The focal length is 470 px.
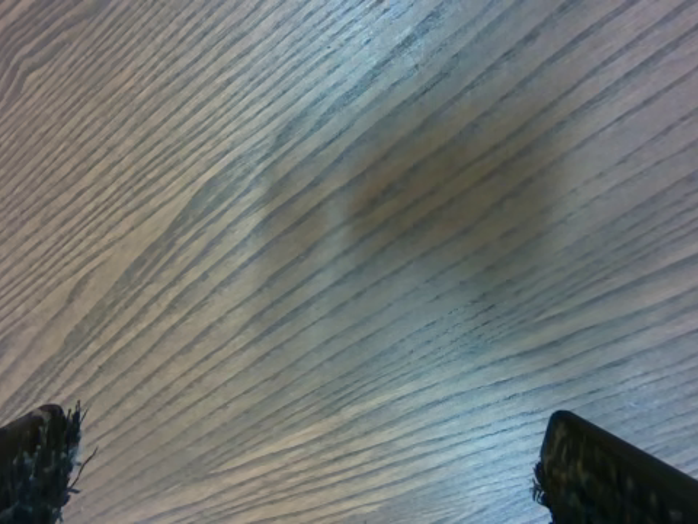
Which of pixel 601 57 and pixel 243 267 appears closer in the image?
pixel 601 57

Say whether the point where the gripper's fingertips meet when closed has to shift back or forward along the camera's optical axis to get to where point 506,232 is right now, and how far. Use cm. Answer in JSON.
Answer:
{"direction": "forward", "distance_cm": 9.0}

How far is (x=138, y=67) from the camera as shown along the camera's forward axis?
7.33 inches

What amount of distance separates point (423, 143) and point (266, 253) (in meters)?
0.079

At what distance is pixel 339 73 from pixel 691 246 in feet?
0.466

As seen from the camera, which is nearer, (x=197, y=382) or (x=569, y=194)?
(x=569, y=194)

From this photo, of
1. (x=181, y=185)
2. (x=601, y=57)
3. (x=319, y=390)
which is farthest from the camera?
(x=319, y=390)

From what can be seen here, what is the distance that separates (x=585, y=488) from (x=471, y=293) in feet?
0.376

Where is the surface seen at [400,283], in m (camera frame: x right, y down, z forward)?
(0.021, 0.009, 0.197)

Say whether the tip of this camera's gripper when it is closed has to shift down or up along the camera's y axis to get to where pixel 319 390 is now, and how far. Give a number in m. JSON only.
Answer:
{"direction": "down", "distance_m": 0.025}

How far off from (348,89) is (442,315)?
98mm

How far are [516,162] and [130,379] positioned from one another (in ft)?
0.681

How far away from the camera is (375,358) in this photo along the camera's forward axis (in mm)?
210

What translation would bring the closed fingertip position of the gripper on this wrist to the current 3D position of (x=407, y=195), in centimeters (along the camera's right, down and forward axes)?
(3.0, -6.0, 9.2)

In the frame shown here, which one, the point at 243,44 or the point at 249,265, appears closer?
the point at 243,44

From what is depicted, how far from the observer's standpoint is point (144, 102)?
7.49 inches

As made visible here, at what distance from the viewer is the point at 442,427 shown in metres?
0.215

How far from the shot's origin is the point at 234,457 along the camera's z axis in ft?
0.786

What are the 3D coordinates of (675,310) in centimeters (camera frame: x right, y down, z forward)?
(12.2, 1.8, 18.5)

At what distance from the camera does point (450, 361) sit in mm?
205

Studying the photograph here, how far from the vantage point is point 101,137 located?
0.198 m

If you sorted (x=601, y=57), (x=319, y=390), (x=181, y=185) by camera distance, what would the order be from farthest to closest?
(x=319, y=390)
(x=181, y=185)
(x=601, y=57)

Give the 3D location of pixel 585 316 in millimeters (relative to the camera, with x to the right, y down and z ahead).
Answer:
(92, 21, 190)

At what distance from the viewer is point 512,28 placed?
0.164 meters

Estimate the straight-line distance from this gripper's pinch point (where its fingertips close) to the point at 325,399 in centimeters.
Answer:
12.9

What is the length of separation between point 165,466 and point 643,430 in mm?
229

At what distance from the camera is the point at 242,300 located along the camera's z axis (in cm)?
21.1
